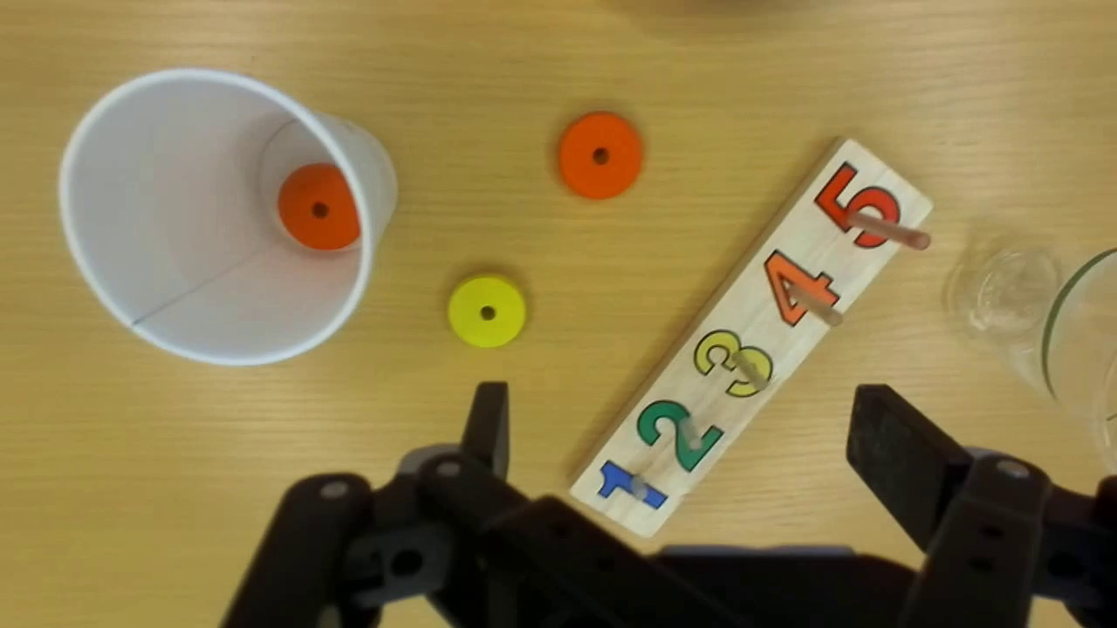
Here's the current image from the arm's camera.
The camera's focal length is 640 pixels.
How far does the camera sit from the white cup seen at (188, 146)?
The depth is 22.3 centimetres.

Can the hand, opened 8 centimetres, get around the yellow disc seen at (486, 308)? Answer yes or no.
yes

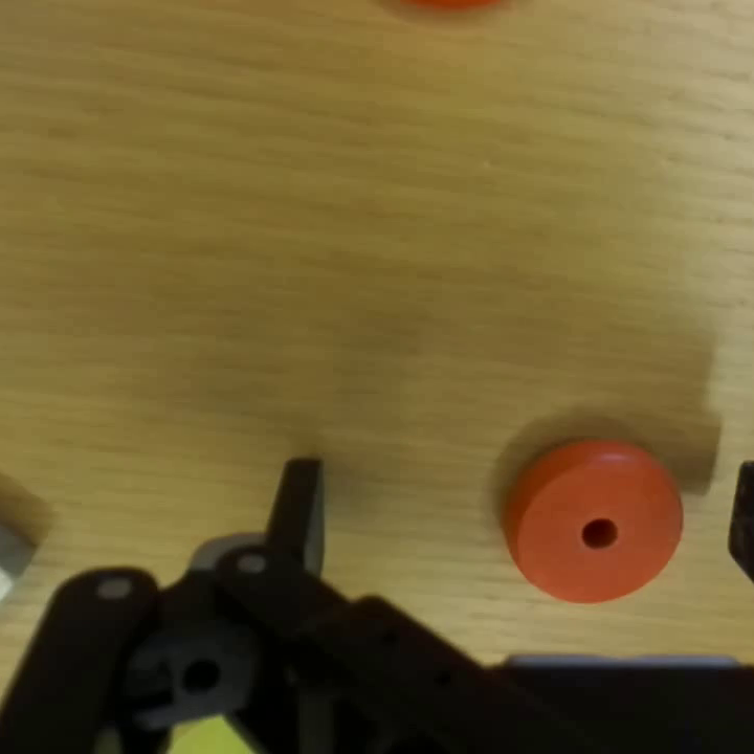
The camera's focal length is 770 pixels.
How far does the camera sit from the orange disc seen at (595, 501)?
The depth is 16.0 centimetres.

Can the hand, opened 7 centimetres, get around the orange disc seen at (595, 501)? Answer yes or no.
yes

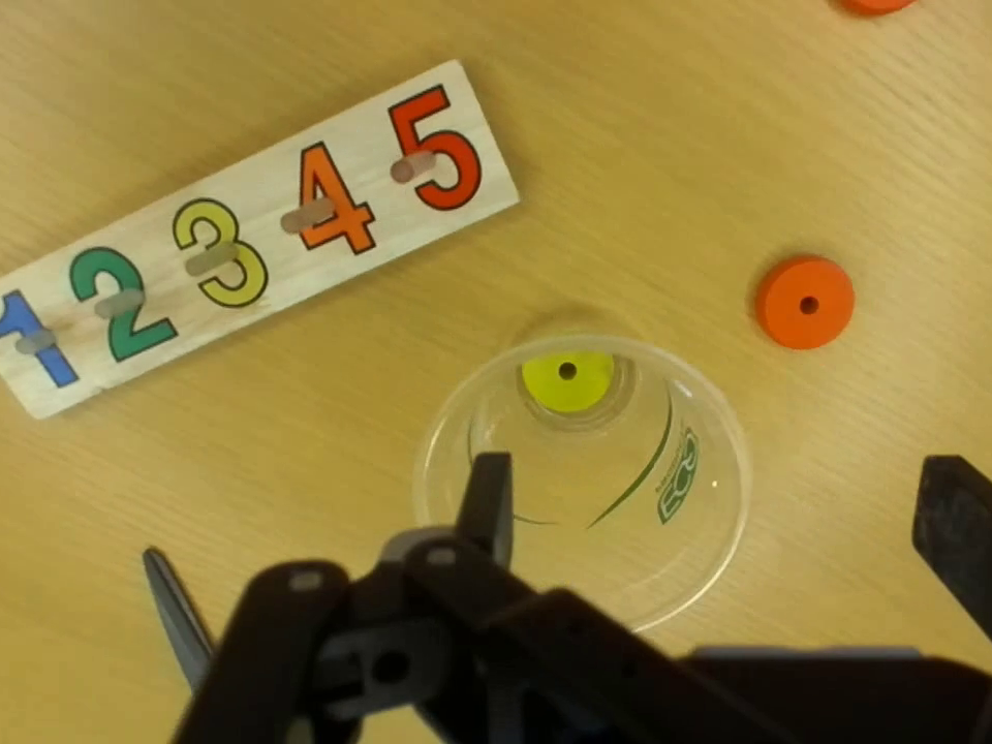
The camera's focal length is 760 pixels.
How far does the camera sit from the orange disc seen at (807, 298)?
The depth is 30.2 centimetres.

